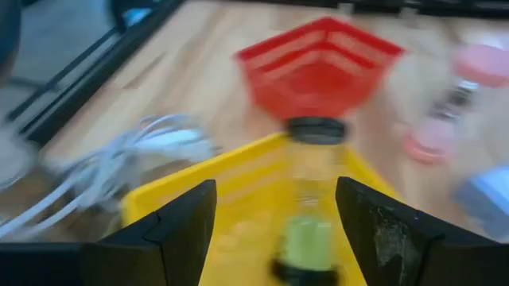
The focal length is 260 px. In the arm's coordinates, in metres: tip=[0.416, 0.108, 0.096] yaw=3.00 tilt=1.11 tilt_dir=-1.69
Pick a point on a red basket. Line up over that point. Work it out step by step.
Red basket: at (313, 68)
Spot straight below the gripper: (278, 254)
Gap right in the image ≈ 0.062 m
Gap up in the image ≈ 0.251 m
Image right, in the arm's axes = (cos(yaw), sin(yaw)) = (cos(3.00), sin(3.00)) = (-0.990, 0.141)
Image up, in the arm's axes = (-sin(yaw), cos(yaw)) = (-0.141, -0.990)
Move = gap right × image right + gap up × image up = 0.062 × (-0.990, 0.141) + 0.251 × (-0.141, -0.990) = (-0.097, -0.240) m
Goal = tip + move = (0.416, 0.108) + (-0.097, -0.240) = (0.319, -0.132) m
Length of the move = √((-0.097)² + (-0.240)²) = 0.259 m
Lined up before the move (within 0.02 m)? 0.259 ≥ 0.02, so no
